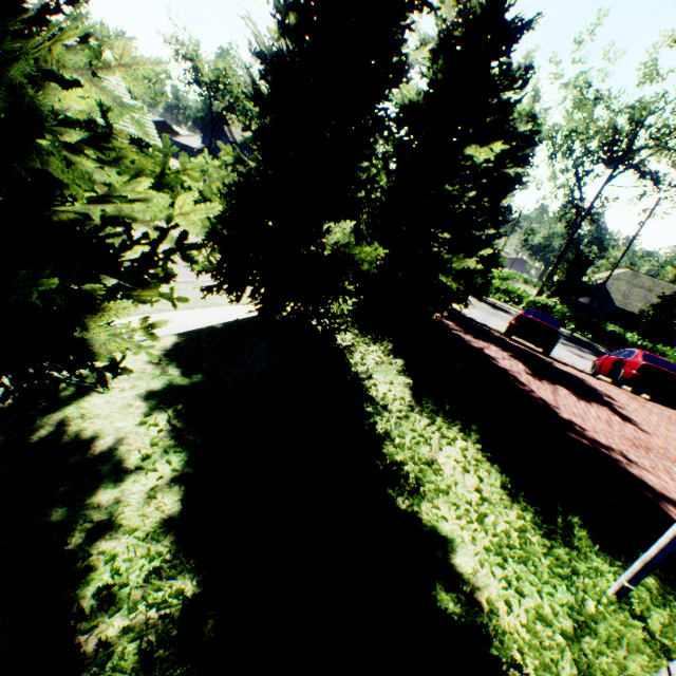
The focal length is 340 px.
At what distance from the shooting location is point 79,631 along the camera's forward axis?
2.31 metres

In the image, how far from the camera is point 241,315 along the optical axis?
34.0 ft

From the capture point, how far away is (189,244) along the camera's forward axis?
10.3 feet

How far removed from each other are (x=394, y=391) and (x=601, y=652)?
4.22m

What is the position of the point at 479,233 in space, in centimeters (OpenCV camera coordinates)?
(679, -501, 1627)

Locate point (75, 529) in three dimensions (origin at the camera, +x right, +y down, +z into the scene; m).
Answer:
(-2.30, 1.68, 2.96)

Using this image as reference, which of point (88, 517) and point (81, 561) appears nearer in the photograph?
point (81, 561)

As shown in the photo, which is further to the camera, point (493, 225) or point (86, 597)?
point (493, 225)

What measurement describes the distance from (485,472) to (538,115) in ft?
69.3

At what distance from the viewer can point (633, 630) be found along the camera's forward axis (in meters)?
3.08

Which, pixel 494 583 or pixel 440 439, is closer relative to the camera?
pixel 494 583

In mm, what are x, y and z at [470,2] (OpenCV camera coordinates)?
(3352, -8480, 8547)

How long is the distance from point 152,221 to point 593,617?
18.2 feet

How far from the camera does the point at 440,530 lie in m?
3.85

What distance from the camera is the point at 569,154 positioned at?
32156mm

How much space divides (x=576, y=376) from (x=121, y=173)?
12.4 metres

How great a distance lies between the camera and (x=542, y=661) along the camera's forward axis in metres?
2.67

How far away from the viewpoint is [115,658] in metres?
2.26

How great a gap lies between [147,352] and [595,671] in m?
4.95

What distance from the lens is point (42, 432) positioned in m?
3.80

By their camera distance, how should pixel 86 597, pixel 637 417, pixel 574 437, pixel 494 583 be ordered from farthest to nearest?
pixel 637 417, pixel 574 437, pixel 494 583, pixel 86 597

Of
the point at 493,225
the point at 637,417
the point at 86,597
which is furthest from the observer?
the point at 493,225

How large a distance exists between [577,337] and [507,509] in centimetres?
3201
